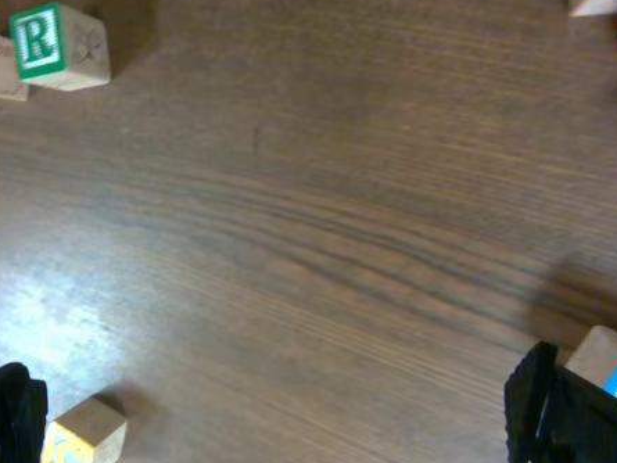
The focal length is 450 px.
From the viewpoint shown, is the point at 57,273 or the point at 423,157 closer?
the point at 423,157

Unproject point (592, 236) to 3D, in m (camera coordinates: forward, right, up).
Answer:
(0.174, 0.101, -0.002)

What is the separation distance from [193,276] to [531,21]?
6.91 inches

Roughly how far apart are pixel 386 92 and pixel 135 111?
0.397 ft

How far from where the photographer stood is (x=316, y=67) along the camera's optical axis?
0.623 ft

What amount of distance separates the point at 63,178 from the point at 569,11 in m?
0.24

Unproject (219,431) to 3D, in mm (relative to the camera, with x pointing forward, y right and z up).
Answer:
(230, -46, -104)

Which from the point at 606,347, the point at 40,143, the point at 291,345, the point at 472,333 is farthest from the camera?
the point at 40,143

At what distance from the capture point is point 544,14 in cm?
16.8

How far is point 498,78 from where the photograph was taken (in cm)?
17.4

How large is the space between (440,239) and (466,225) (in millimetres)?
11

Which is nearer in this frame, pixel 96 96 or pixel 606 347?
pixel 606 347

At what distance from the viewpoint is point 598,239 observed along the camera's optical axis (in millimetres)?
174

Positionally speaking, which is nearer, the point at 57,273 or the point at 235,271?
the point at 235,271

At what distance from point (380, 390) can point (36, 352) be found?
20.5 centimetres

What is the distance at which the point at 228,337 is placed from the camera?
0.22 meters

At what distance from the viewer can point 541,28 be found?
0.17 m

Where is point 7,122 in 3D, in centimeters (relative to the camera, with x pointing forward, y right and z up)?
(23.8, -17.3, 6.3)

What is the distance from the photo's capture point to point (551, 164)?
0.571 feet

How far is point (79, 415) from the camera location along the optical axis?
0.765ft

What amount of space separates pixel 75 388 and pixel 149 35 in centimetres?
20.4

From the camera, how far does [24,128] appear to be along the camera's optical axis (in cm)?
23.6

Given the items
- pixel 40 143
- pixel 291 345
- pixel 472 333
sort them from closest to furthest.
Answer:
pixel 472 333 → pixel 291 345 → pixel 40 143
